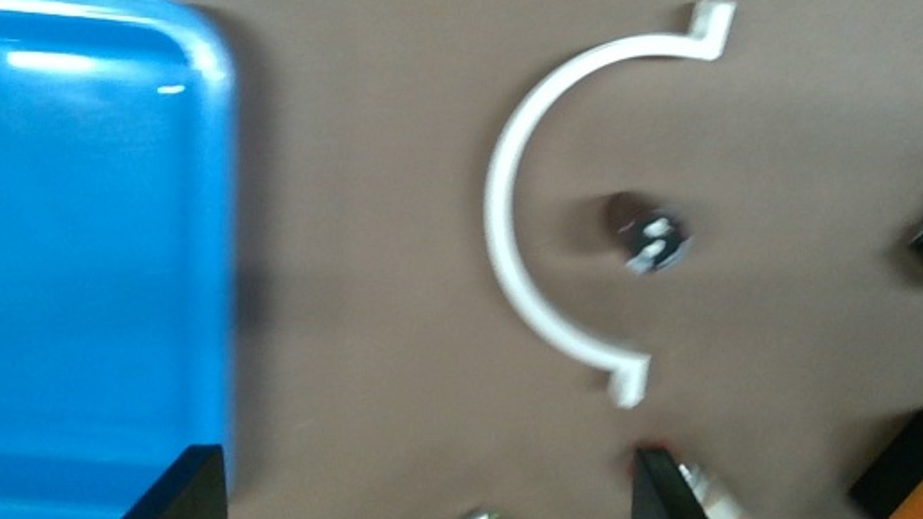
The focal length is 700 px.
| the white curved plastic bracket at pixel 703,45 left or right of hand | Right. |
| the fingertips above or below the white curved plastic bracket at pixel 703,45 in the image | Below. |
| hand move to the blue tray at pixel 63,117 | Left: 18.8 cm / up: 9.9 cm / forward: 17.9 cm. |
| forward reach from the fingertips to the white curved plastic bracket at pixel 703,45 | 15.6 cm. |
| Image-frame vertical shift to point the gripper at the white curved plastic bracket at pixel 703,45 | Up. |
